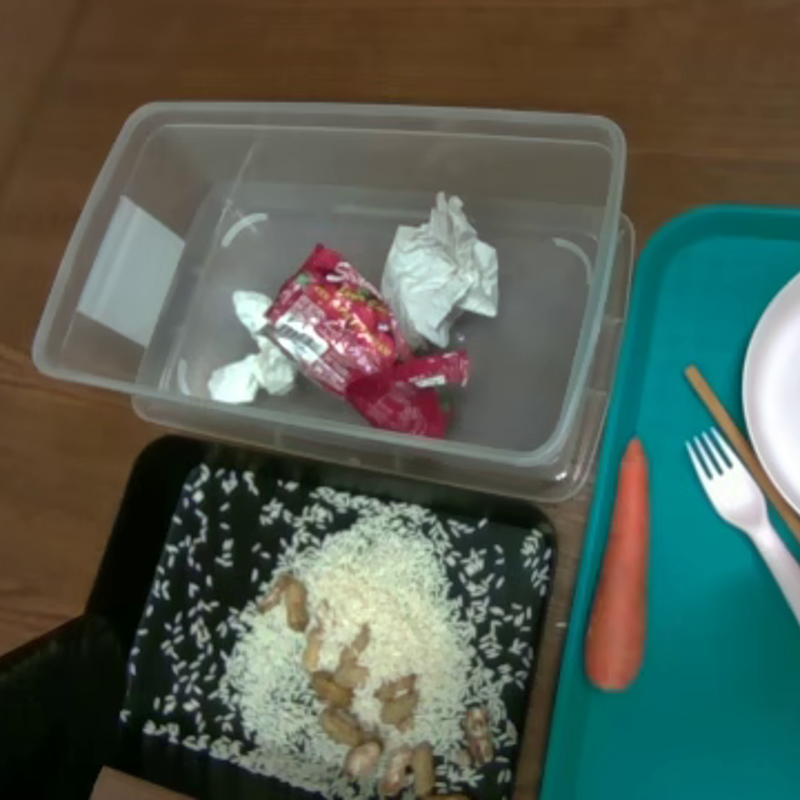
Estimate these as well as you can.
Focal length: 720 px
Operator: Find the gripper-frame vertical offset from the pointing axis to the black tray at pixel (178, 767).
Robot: down: 11.9in
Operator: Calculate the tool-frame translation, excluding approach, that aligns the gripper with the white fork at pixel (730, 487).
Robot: right: 5.5in, then down: 5.4in
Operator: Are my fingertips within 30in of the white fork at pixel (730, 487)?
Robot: yes
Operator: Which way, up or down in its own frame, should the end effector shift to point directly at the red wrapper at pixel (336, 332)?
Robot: down
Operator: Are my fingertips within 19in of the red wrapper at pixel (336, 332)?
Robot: yes
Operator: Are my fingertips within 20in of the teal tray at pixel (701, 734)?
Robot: yes
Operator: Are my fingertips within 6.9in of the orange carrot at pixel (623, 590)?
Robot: no
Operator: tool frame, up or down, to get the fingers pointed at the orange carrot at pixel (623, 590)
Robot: down
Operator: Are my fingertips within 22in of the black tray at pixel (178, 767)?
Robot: yes
